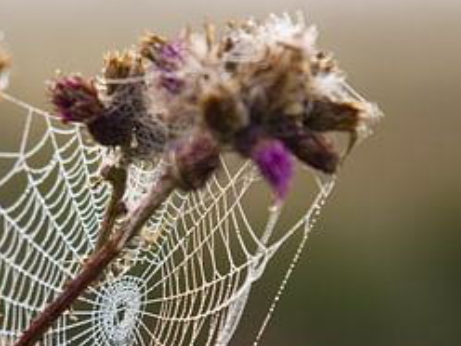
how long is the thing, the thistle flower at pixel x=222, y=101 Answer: 0.074 metres
